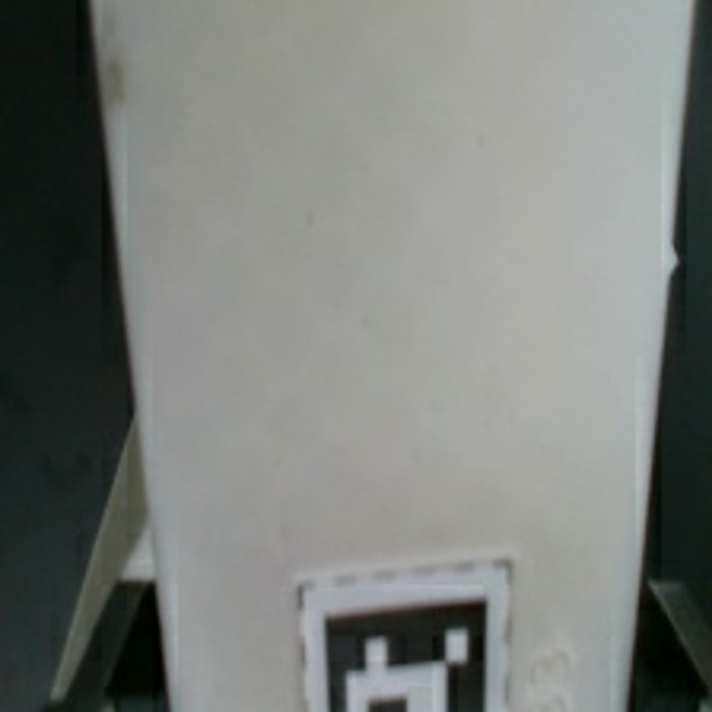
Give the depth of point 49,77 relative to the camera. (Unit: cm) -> 19.5
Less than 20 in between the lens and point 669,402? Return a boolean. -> True
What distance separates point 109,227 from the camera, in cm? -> 20.9
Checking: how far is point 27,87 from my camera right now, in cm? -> 19.4
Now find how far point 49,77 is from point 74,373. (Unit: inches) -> 2.7
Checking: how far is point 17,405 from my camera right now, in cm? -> 21.5
